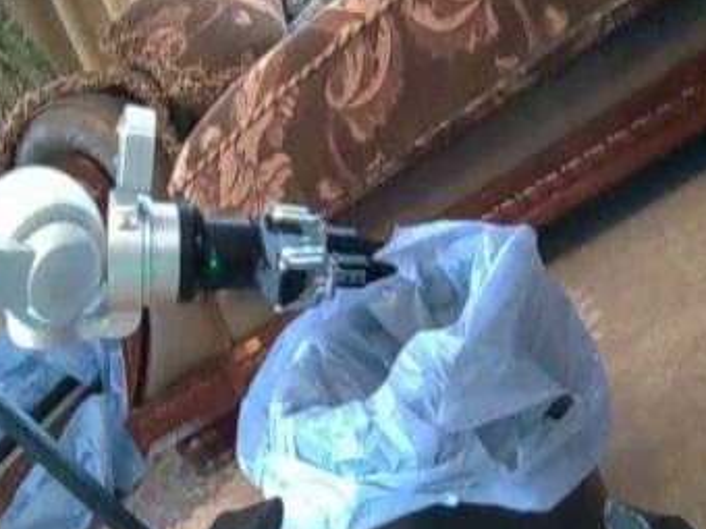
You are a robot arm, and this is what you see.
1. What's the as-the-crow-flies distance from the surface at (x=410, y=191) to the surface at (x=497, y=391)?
717 mm
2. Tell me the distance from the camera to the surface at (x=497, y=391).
444 mm
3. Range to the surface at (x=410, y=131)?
1040 mm
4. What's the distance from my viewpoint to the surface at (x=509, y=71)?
980 mm
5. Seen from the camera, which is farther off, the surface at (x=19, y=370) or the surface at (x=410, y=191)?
The surface at (x=19, y=370)
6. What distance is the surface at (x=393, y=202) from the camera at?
1152 mm
